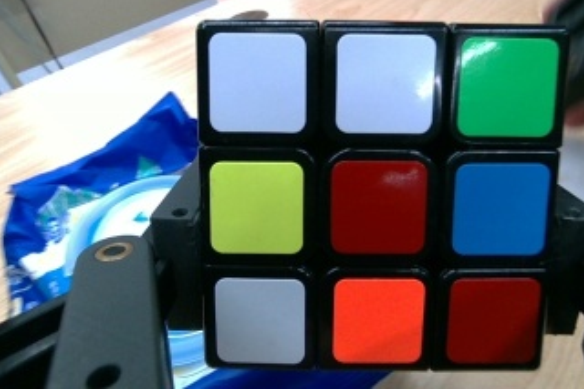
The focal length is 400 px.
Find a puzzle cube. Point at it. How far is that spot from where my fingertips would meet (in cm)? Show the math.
Where the fingertips would meet: at (347, 196), depth ~ 11.4 cm
Puzzle cube: at (378, 194), depth ~ 6.8 cm
Forward = object depth - fingertip depth = 6.8 - 11.4 = -4.6 cm
Right of the fingertips ~ 0.2 cm
Down from the fingertips ~ -0.3 cm
Total distance = sqrt(forward**2 + right**2 + down**2) = sqrt((-4.6)**2 + 0.2**2 + (-0.3)**2) = 4.6 cm
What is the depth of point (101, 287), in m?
0.061
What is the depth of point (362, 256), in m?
0.071
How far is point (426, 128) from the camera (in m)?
0.066
